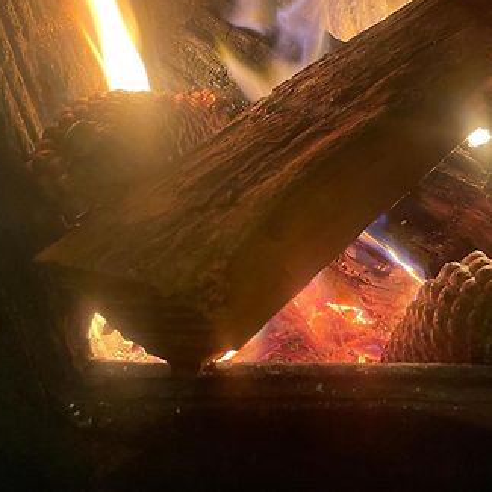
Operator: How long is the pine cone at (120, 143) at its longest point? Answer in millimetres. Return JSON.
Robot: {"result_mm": 117}
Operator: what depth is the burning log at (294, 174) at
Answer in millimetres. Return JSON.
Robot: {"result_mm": 575}
